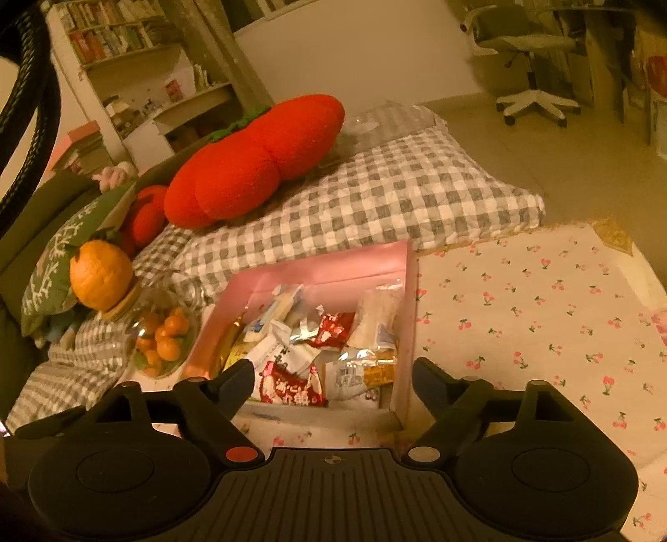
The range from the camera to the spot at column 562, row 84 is 134 cm.
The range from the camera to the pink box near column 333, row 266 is 39 cm.
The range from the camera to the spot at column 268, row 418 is 27 cm.
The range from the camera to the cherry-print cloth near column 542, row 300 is 26 cm.
